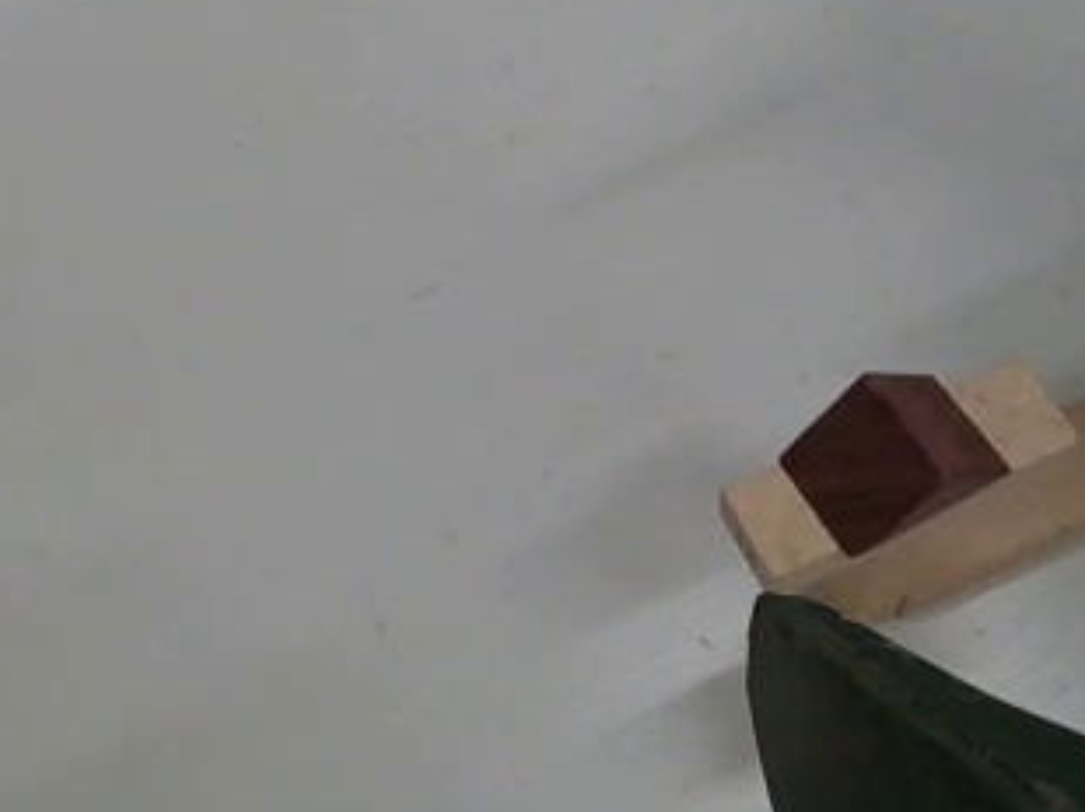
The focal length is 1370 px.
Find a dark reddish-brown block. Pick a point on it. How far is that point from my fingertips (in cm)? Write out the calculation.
Where the fingertips would meet: pixel (330, 624), depth: about 14.9 cm
Dark reddish-brown block: pixel (890, 453), depth: about 28.8 cm
Forward = object depth - fingertip depth = 28.8 - 14.9 = 13.9 cm
Right of the fingertips: about 11.3 cm
Down from the fingertips: about -2.1 cm
Total distance = sqrt(forward^2 + right^2 + down^2) = sqrt(13.9^2 + 11.3^2 + (-2.1)^2) = 18.0 cm
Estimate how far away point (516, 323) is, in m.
0.438
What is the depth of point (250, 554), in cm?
42.0
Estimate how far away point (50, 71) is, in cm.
52.5
